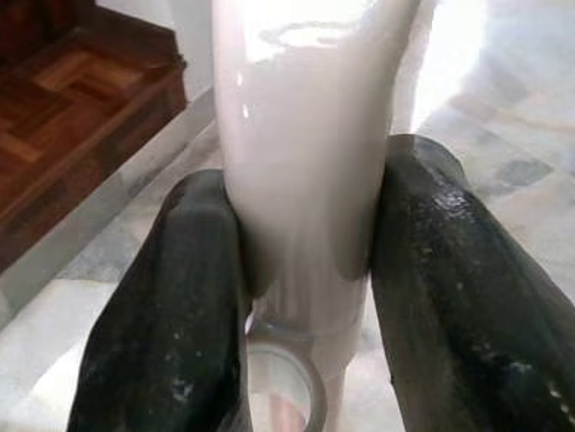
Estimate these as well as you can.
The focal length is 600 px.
Looking through the camera, the point at (52, 220) is about 87 cm away.
The z-distance from the camera to the point at (437, 123) is 114 cm.
Compared with the point at (55, 162), the point at (531, 154) is farther from the lens by 23 cm.
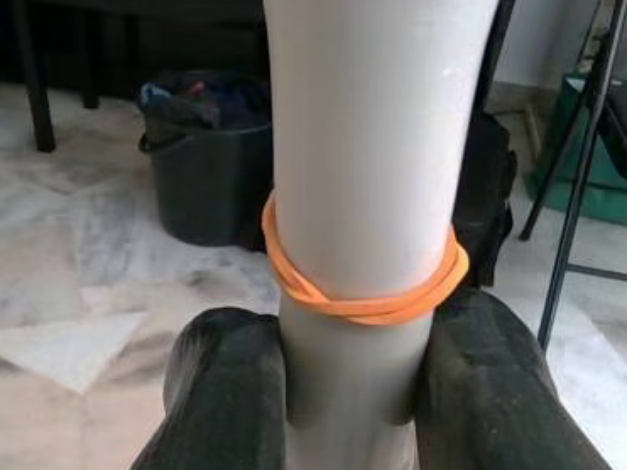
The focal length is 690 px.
Looking through the camera, the point at (48, 320) is about 112 cm away.
The z-distance from the camera to the point at (201, 115) is 121 cm.
